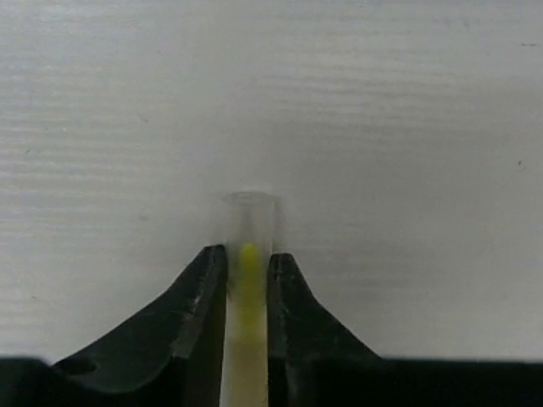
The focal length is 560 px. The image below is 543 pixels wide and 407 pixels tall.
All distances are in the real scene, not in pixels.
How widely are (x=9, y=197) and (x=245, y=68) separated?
0.217 feet

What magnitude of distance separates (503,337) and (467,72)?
7.8cm

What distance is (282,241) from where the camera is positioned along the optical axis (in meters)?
0.149

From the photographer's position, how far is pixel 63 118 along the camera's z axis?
0.438 ft

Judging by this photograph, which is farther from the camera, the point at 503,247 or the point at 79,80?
the point at 503,247

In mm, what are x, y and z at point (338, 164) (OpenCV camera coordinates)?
(17, -10, 145)

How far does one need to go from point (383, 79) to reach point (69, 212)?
8.6 cm

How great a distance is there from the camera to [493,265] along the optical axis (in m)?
0.159

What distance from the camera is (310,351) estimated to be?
82 mm

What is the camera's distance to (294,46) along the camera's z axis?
13.7cm

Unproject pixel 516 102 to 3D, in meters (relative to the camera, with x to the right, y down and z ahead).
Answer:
(0.065, -0.027, 0.148)

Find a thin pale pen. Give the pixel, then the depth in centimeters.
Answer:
(248, 221), 14.6 centimeters

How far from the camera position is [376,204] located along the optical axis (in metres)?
0.150

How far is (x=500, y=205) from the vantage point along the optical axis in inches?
6.09

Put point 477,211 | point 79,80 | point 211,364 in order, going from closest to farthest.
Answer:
point 211,364
point 79,80
point 477,211

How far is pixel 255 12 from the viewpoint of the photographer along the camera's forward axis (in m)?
0.133

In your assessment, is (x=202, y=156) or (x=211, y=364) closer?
(x=211, y=364)

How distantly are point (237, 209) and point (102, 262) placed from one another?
0.037m
